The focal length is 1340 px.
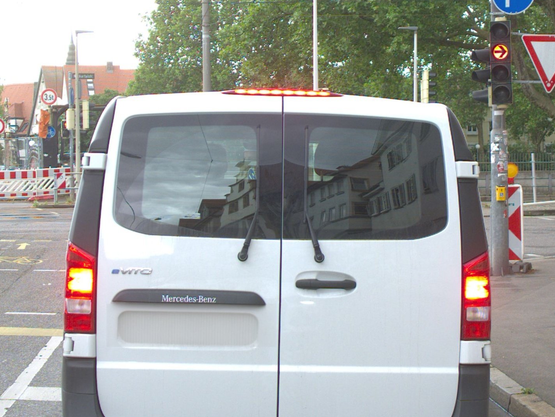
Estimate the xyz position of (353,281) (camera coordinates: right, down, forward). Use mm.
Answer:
(296, 283, 5204)

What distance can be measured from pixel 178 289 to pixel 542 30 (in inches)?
1802

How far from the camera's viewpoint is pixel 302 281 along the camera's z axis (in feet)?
16.9

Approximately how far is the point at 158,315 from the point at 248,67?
143 ft

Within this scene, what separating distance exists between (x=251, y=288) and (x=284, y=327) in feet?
0.65

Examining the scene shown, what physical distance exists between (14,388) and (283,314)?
510 cm

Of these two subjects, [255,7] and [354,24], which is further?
[255,7]

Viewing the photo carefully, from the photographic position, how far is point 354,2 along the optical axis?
41.7 metres

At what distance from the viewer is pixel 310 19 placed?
43.8 meters

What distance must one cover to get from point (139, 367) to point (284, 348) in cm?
56

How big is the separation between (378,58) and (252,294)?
4392 cm

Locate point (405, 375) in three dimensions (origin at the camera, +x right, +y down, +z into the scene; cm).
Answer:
(50, 65, 523)

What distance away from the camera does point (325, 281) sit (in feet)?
17.0

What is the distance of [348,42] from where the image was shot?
5049cm

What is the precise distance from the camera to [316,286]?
17.0 ft

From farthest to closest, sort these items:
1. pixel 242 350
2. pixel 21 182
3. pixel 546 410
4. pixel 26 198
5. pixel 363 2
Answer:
pixel 21 182 > pixel 363 2 > pixel 26 198 > pixel 546 410 > pixel 242 350

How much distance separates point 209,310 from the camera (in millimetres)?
5147

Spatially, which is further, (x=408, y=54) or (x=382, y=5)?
(x=408, y=54)

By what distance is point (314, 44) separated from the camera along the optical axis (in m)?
44.2

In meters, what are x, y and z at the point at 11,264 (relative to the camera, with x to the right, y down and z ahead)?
(-4.19, 0.88, 21.07)

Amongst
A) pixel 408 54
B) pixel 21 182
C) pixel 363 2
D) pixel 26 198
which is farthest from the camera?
pixel 408 54

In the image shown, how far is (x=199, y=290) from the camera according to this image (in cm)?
514
